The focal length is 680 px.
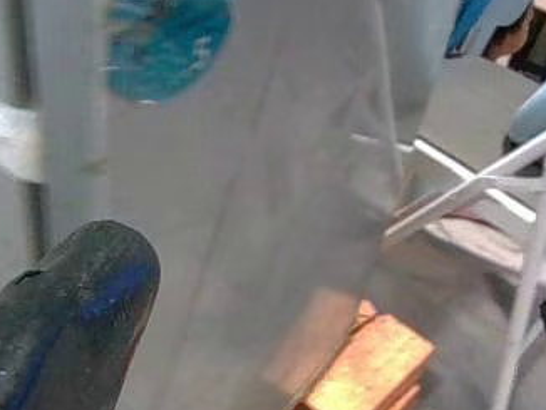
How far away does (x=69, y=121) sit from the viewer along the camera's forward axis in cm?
27.9

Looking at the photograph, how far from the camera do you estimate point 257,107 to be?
378mm

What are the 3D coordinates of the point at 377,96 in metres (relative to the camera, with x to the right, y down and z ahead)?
(0.083, -0.086, 0.545)

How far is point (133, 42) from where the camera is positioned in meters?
0.274

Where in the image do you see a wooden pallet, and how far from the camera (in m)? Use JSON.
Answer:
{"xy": [345, 394], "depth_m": 0.807}

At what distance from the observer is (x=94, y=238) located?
95 millimetres

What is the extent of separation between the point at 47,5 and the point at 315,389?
640 millimetres

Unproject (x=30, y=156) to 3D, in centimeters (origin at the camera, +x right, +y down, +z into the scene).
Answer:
(-10.4, -2.0, 29.7)

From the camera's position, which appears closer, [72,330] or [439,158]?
[72,330]

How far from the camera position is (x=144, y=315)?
0.332 feet

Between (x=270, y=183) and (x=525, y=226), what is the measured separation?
19.60 inches

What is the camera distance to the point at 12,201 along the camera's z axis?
315mm

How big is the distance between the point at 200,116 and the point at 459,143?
2.049 ft

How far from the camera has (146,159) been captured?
318mm

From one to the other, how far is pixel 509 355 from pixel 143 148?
2.384 ft

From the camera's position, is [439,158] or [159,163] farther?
[439,158]

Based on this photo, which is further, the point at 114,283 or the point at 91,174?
the point at 91,174

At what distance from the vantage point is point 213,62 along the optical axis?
12.81 inches
